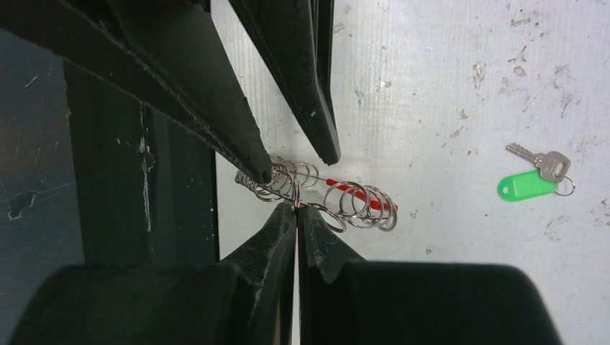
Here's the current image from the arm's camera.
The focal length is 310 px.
How long is the green tag at (524, 186) please (cm)? Just the number. -> 4.1
open gripper how much for the green tag at (524, 186) (cm)? Just the number. -> 2.2
